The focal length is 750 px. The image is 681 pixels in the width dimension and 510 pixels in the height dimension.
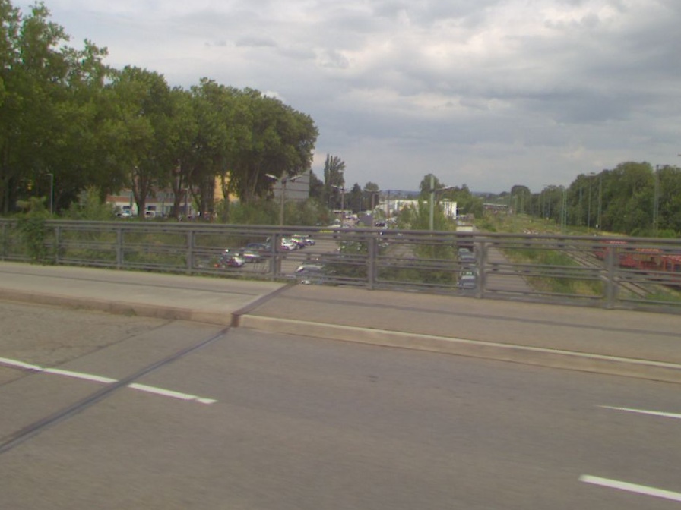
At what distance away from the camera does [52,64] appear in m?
68.0

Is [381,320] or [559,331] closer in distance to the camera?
[559,331]

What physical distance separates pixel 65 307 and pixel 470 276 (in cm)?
655

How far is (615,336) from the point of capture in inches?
351

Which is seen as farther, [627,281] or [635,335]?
[627,281]

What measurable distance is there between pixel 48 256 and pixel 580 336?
13.7 meters

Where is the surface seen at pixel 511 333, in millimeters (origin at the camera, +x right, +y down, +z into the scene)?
(2090, 908, 9116)

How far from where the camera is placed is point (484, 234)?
11.9m

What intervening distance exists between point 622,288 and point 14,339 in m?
8.10

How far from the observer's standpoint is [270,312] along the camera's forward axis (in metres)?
10.7

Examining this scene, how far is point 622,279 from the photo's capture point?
1076 centimetres

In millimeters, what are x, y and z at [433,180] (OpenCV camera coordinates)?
(4755, -3664, 37483)

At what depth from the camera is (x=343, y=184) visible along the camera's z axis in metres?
75.5

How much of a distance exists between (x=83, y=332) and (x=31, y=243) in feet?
32.3

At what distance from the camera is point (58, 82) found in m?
68.9

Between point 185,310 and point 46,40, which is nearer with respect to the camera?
point 185,310

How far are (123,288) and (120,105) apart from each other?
6763 cm

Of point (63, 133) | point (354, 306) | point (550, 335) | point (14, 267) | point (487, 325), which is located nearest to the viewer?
point (550, 335)

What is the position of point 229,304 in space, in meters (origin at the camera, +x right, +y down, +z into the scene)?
(-1.66, 0.70, 11.38)

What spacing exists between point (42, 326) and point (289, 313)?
3.26m

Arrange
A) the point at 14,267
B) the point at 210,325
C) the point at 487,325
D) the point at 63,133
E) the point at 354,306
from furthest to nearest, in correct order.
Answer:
the point at 63,133, the point at 14,267, the point at 354,306, the point at 210,325, the point at 487,325

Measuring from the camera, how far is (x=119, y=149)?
72.2m

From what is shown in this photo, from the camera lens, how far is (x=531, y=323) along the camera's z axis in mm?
9867
